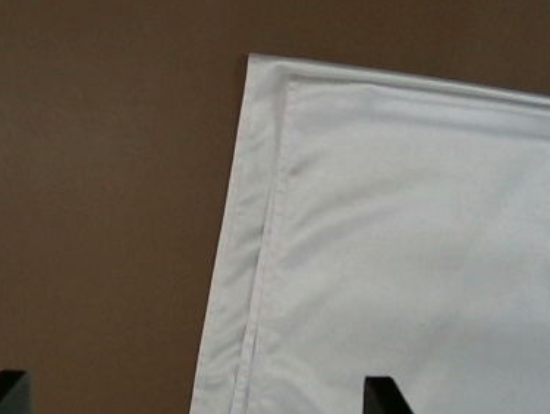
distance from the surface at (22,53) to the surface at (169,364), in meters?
Around 0.351 m.

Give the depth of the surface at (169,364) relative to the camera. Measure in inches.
Close to 22.6 in.

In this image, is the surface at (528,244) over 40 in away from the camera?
no

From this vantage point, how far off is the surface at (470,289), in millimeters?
Its depth is about 582 mm.

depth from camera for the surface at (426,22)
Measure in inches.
22.7 in or so.

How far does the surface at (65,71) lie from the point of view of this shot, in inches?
About 22.2 in.

